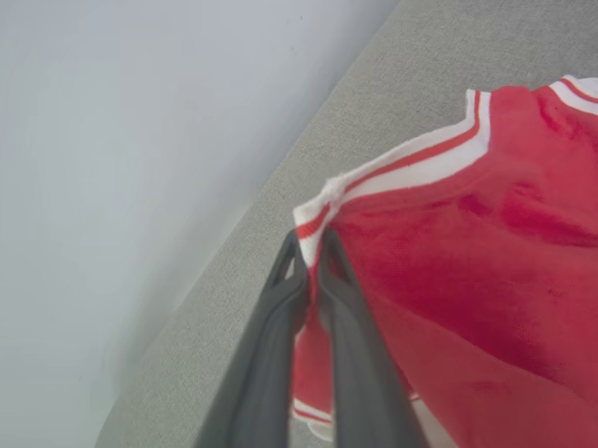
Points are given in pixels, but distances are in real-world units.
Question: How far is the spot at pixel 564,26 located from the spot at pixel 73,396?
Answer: It comes to 83.4 centimetres.

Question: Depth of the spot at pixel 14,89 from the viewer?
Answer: It's about 28.9 centimetres away.

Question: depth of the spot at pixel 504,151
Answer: About 17.8 centimetres from the camera.

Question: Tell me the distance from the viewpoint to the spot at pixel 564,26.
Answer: It's roughly 22.8 centimetres from the lens.

